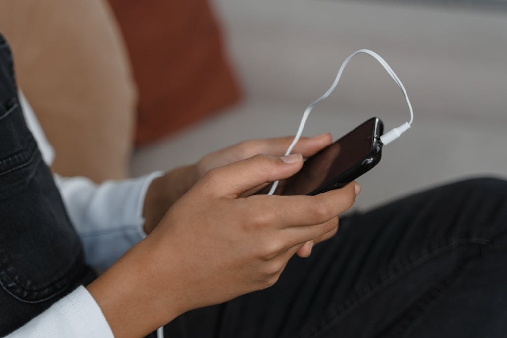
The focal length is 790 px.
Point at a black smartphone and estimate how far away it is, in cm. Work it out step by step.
Location: (337, 162)
Opposite edges: (278, 194), (383, 129)
Size in pixels = sqrt((383 - 278)**2 + (194 - 129)**2) = 123 px
Physical size ~ 9.5 cm
Distance = focal length * physical size / size in pixels = 790 * 9.5 / 123 = 61.0 cm
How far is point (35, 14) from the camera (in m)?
0.834
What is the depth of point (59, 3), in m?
0.858
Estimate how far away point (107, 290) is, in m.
0.599
